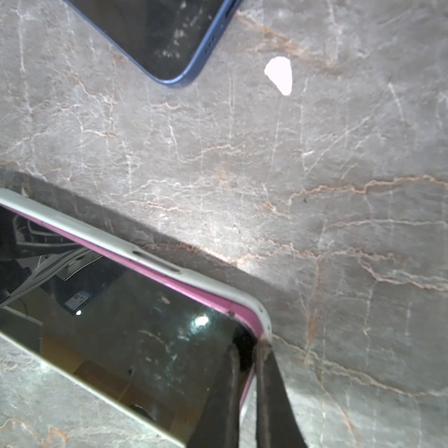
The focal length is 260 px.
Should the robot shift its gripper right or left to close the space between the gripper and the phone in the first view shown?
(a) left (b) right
a
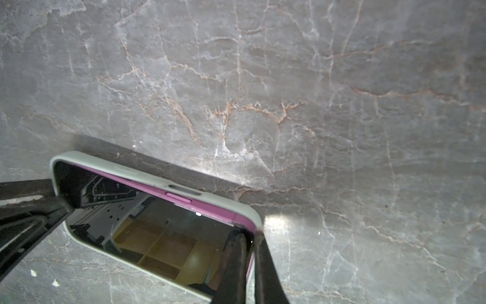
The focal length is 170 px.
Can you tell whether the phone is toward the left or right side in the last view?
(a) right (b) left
b
